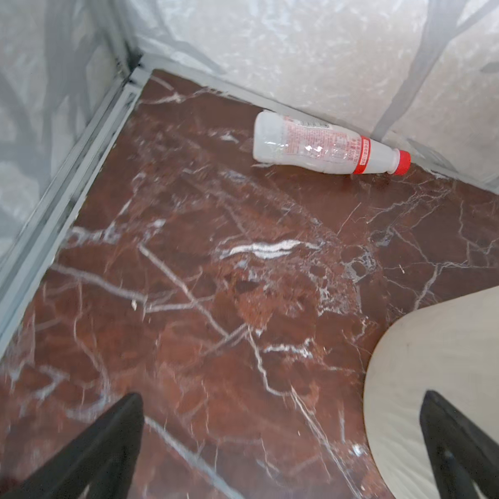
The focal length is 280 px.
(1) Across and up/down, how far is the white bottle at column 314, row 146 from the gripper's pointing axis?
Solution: right: 3.9 cm, then up: 3.9 cm
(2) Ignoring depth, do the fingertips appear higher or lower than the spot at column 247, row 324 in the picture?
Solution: lower
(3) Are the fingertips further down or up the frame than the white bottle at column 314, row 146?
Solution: down
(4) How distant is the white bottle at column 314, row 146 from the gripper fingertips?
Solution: 28.4 cm
